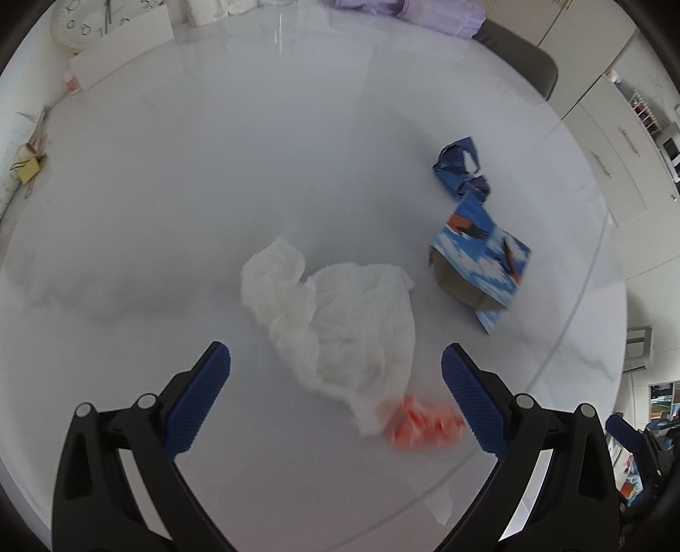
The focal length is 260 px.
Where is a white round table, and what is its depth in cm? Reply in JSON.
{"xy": [169, 212], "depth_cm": 15.9}
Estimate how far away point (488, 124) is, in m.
0.231
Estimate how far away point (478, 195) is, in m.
0.179
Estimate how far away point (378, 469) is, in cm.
13.2
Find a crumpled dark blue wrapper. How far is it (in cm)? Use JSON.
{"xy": [460, 168], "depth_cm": 17.1}
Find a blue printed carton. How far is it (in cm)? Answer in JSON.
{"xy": [480, 259], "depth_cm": 13.5}
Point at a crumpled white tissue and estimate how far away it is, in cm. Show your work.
Pixel: (340, 314)
Opposite edges: (259, 323), (413, 358)
Apparent size = sqrt((413 - 259)^2 + (358 - 323)^2) = 158 px
True size: about 9.6 cm
Distance from the camera = focal length * true size / apparent size = 260 * 9.6 / 158 = 15.8 cm
